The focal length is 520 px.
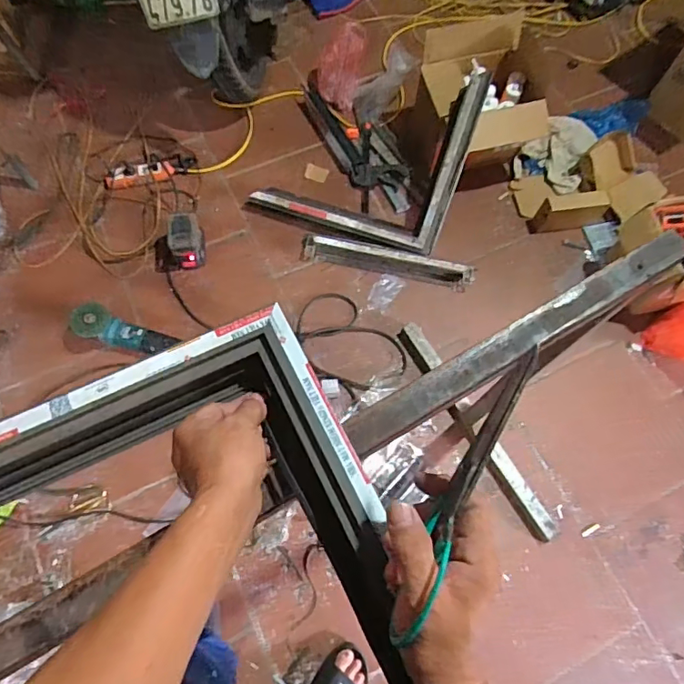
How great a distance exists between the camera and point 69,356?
4.641ft

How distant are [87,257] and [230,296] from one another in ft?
1.402

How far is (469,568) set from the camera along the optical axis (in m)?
0.341

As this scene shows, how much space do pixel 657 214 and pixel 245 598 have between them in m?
1.380

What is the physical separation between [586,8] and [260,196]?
53.64 inches

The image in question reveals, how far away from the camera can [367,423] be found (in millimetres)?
516

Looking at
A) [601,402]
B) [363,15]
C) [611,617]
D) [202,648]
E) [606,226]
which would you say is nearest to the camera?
[202,648]

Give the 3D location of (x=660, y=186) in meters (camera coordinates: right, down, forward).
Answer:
(1.003, -0.491, 1.640)

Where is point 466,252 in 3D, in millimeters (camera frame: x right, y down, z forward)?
(365, -263, 1531)

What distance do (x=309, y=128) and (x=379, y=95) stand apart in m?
0.250

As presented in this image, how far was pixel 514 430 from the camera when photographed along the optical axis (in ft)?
4.510

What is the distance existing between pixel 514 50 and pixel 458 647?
1.660 meters

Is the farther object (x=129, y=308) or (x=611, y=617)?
(x=129, y=308)

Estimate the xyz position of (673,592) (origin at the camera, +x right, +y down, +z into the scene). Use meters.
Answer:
(0.782, 0.591, 1.229)

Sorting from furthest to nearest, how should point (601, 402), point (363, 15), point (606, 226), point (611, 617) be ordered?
point (363, 15) → point (606, 226) → point (601, 402) → point (611, 617)

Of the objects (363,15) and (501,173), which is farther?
(363,15)

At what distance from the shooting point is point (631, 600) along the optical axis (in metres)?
1.219

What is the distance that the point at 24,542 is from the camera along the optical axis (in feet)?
4.027

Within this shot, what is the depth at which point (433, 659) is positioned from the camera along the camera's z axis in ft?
1.080

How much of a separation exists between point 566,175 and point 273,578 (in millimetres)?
1421

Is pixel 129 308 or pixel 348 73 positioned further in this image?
pixel 348 73

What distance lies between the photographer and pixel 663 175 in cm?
165.1

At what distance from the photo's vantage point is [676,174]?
1650 millimetres
